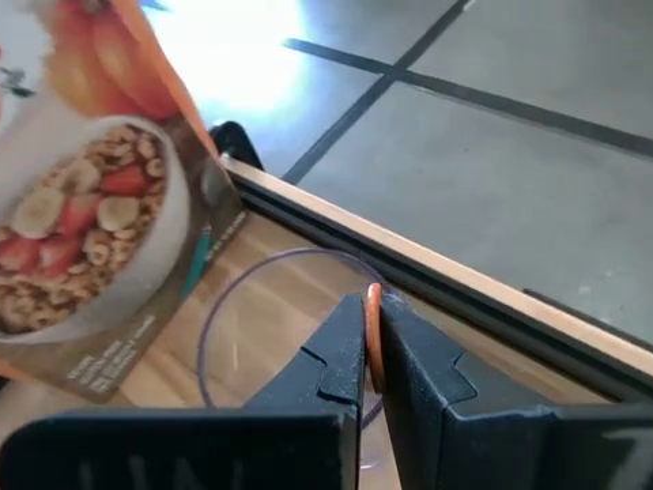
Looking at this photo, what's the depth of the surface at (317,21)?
approx. 224.7 cm
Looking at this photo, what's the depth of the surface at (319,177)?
approx. 163.8 cm
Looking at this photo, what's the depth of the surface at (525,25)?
approx. 182.3 cm
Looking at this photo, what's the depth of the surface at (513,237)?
approx. 129.7 cm
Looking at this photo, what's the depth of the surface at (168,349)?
approx. 36.0 cm
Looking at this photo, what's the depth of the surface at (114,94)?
approx. 28.2 cm
